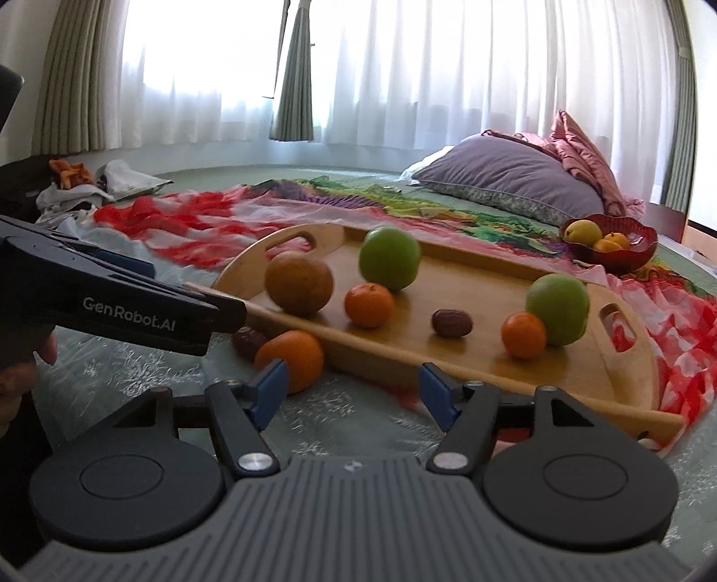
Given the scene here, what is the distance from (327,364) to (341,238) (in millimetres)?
247

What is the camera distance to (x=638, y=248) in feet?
1.52

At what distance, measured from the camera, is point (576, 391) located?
0.18 m

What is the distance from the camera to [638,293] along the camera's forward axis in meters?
0.35

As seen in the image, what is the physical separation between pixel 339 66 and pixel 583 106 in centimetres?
135.2

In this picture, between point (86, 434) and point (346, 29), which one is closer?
point (86, 434)

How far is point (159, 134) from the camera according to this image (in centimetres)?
104.9

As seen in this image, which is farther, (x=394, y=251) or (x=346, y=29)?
(x=346, y=29)

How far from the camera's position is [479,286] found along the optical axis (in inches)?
13.08

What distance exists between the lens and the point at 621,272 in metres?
0.45

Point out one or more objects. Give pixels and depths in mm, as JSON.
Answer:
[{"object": "dark date", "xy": [247, 341], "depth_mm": 202}]

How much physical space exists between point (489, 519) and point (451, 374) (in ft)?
0.44

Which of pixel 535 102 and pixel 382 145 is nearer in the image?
pixel 535 102

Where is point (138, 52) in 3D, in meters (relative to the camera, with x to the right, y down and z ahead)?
(-0.785, -0.841, 0.783)

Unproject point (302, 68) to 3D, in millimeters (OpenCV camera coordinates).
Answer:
(-297, -1202, 1554)

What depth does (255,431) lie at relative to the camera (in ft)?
0.22

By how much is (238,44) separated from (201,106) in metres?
0.45

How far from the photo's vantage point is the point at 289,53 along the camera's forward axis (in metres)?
1.49
